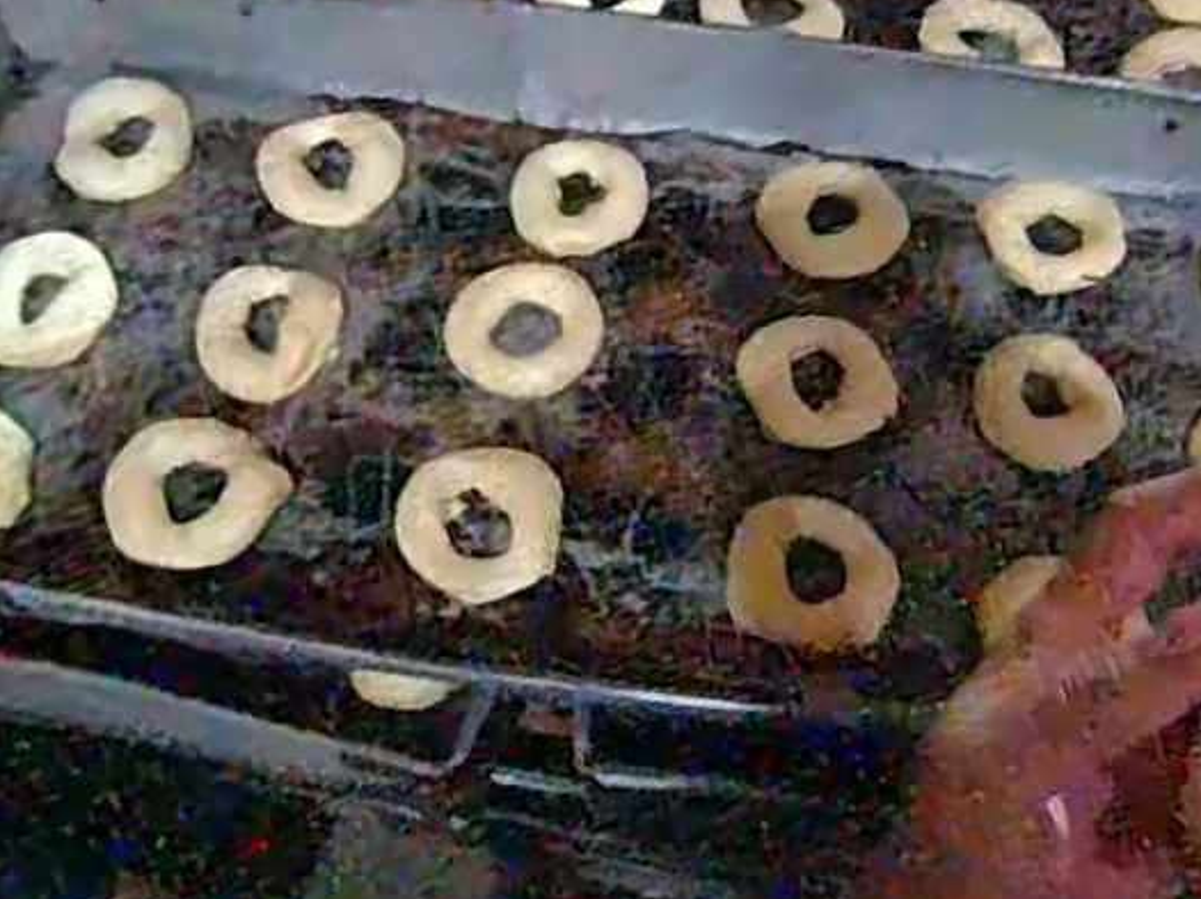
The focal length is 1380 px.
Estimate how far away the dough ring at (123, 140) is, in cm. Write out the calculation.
Endpoints: (59, 144), (192, 143)
Actual size ~ 7.6 cm
Size in the image = sqrt((192 - 59)**2 + (144 - 143)**2) = 133 px
Distance from the camera = focal length * actual size / size in the image = 1380 * 7.6 / 133 = 78.9 cm
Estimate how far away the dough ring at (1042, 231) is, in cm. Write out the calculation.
Endpoints: (982, 237), (1126, 237)
Actual size ~ 7.9 cm
Size in the image = 1126 - 982 = 144 px
Distance from the camera = focal length * actual size / size in the image = 1380 * 7.9 / 144 = 75.7 cm
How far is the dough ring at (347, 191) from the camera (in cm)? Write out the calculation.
Endpoints: (255, 170), (404, 170)
Actual size ~ 8.2 cm
Size in the image = 404 - 255 = 149 px
Distance from the camera = focal length * actual size / size in the image = 1380 * 8.2 / 149 = 75.9 cm
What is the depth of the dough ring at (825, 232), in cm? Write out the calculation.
Endpoints: (755, 219), (909, 219)
Actual size ~ 8.4 cm
Size in the image = 909 - 755 = 154 px
Distance from the camera = focal length * actual size / size in the image = 1380 * 8.4 / 154 = 75.3 cm
